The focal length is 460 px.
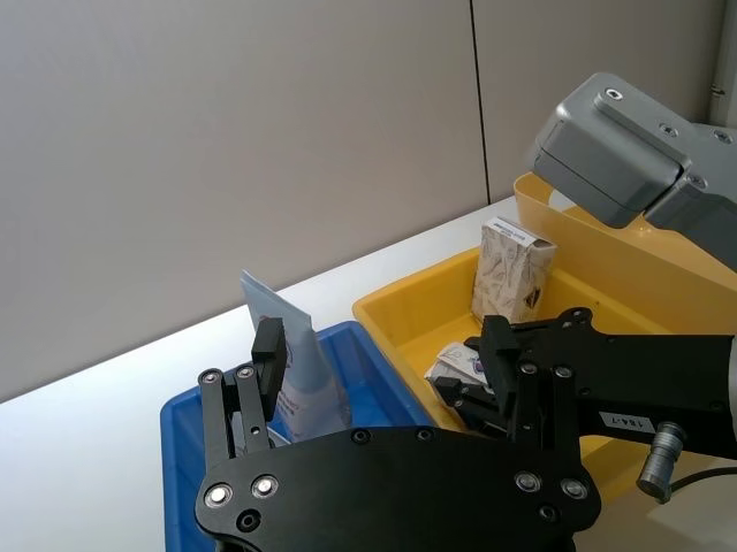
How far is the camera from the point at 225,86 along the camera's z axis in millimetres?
468

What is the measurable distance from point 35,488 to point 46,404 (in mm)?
110

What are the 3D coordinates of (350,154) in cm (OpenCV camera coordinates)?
(-2.1, -15.6, 57.3)

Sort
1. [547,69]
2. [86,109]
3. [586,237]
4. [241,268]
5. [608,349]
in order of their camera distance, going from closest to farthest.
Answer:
[608,349], [586,237], [86,109], [241,268], [547,69]

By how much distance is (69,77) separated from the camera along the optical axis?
0.401m

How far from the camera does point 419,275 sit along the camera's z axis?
44.8 cm

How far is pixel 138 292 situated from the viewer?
20.42 inches

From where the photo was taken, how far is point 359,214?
2.039ft

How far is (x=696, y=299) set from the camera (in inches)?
11.48

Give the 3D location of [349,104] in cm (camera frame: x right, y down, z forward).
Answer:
(-2.2, -20.8, 54.2)

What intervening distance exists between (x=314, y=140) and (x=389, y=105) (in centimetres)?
10.8

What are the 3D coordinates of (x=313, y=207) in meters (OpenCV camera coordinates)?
(-0.069, -0.090, 0.582)

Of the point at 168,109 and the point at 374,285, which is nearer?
the point at 168,109

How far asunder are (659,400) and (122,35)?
0.490 metres

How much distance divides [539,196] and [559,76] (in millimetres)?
288

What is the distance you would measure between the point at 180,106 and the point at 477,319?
1.236ft

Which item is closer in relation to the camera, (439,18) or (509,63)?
(439,18)

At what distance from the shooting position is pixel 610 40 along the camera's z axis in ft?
2.272

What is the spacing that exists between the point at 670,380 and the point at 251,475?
0.159m

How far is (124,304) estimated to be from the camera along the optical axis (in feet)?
1.695

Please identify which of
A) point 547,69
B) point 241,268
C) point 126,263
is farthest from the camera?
point 547,69

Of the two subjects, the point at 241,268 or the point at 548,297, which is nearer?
the point at 548,297

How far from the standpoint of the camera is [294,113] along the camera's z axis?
51.5 centimetres
